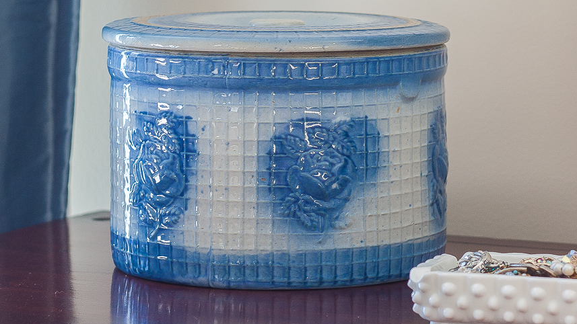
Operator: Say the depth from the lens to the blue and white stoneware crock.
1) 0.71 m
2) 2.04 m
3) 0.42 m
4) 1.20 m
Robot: 1
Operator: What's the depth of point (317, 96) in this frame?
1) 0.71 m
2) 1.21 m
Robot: 1
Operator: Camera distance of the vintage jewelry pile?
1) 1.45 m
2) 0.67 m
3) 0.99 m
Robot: 2
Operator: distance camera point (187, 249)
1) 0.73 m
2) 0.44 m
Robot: 1
